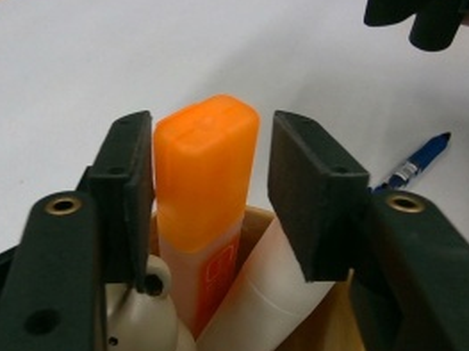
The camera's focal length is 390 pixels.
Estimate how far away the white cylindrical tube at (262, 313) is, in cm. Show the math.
Physical size: about 2.1 cm
Edge pixels: (229, 291), (291, 333)
Size in pixels = sqrt((291 - 229)^2 + (333 - 291)^2) = 75 px
Depth = focal length * physical size / size in pixels = 390 * 2.1 / 75 = 10.9 cm
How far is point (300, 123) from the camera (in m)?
0.083
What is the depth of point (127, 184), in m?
0.068
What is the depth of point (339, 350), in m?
0.113
